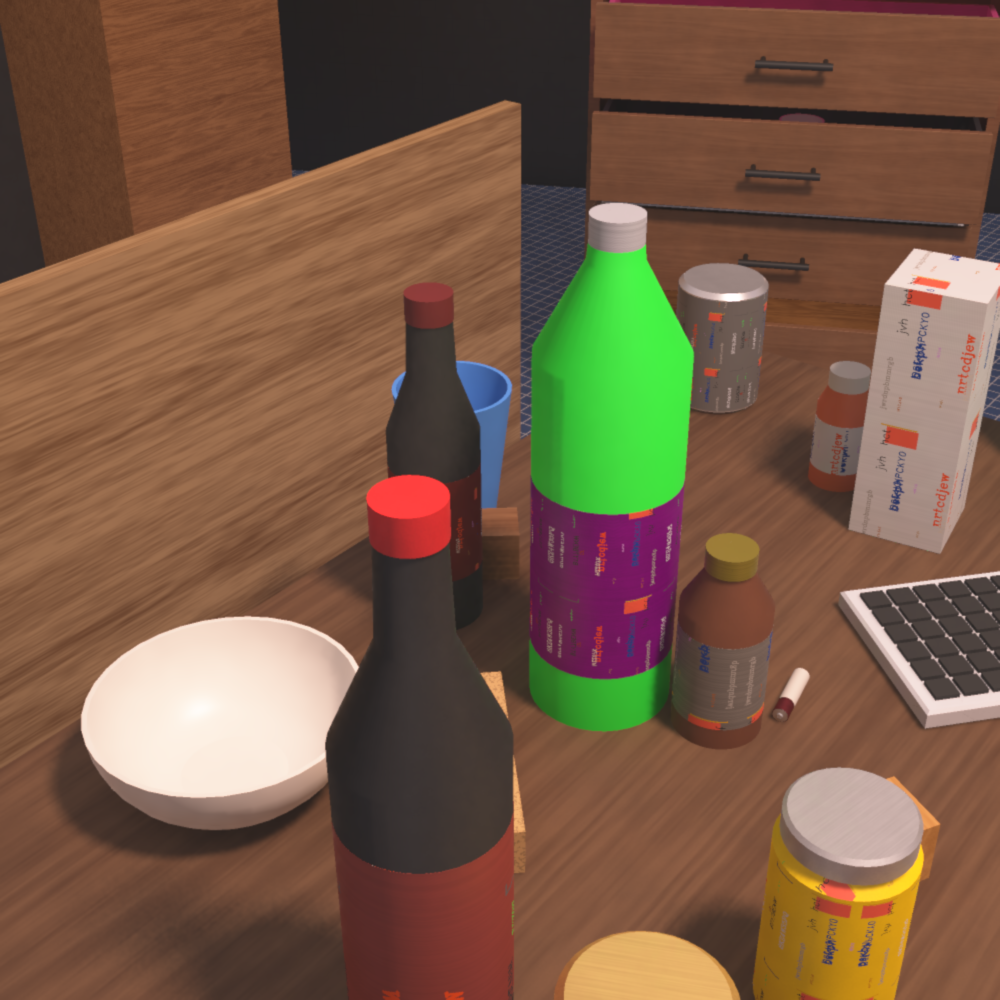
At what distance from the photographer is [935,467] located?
981 mm

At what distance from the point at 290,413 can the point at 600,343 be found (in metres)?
0.576

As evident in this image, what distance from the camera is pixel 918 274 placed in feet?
3.113

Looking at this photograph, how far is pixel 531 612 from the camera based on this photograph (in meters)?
0.848

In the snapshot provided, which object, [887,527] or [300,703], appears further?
[887,527]

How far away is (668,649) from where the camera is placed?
84.8 centimetres

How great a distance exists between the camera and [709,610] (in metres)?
0.794

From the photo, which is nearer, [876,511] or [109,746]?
[109,746]

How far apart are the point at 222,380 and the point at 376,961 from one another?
67.8 centimetres

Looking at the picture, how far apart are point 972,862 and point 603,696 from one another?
22.3 centimetres

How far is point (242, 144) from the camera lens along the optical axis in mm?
2711

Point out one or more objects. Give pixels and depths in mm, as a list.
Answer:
- box (926, 398): 960 mm
- jar (839, 889): 602 mm

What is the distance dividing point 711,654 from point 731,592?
3.9 cm

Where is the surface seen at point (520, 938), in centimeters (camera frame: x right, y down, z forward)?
(1.0, 22.3, 71.6)

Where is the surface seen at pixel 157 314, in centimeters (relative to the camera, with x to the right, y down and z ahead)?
(-26.7, -14.4, 109.4)

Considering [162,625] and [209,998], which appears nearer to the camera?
[209,998]

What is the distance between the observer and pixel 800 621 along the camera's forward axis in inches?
37.17

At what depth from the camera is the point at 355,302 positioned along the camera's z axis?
1274mm
